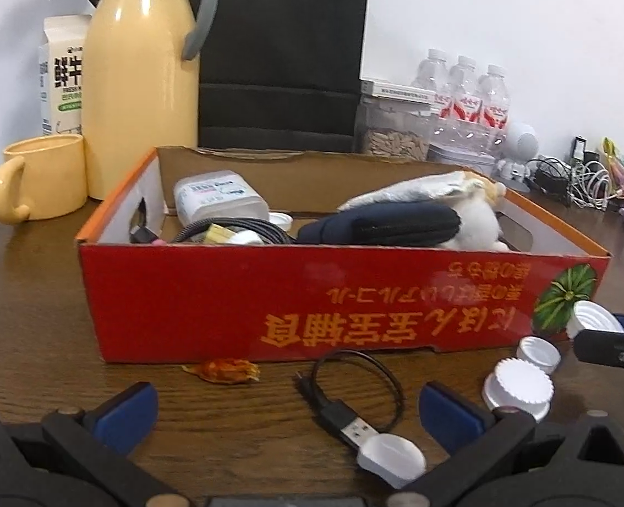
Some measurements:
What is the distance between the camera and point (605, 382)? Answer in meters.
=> 0.219
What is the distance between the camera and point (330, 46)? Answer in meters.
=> 0.524
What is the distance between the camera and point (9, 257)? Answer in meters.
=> 0.288
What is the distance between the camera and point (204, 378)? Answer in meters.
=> 0.193
